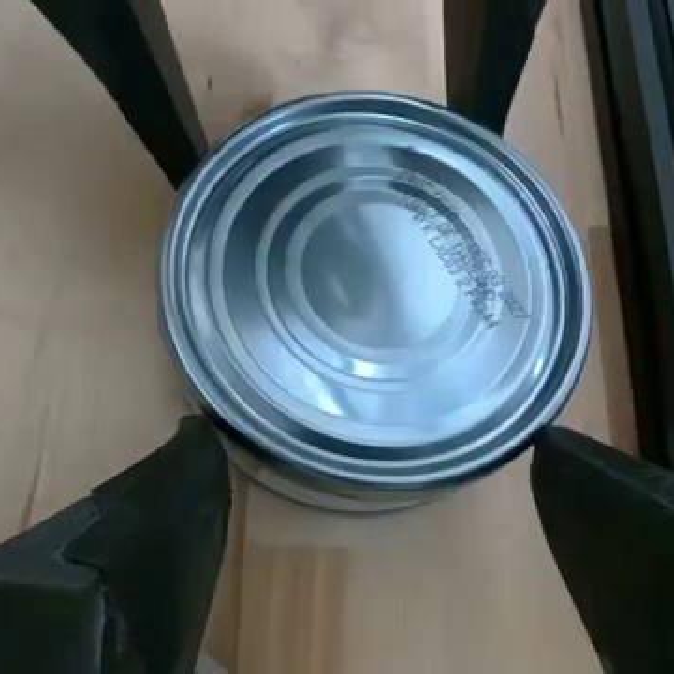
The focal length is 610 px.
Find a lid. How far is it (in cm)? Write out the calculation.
Pixel: (379, 306)
Endpoints: (161, 290), (586, 290)
Size in pixels = 586 - 161 = 425 px
Actual size ≈ 7.6 cm
Depth = focal length · actual size / size in pixels = 610 · 7.6 / 425 = 10.9 cm
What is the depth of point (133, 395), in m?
0.136
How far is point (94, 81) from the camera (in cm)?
16.3
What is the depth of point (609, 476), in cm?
8.1
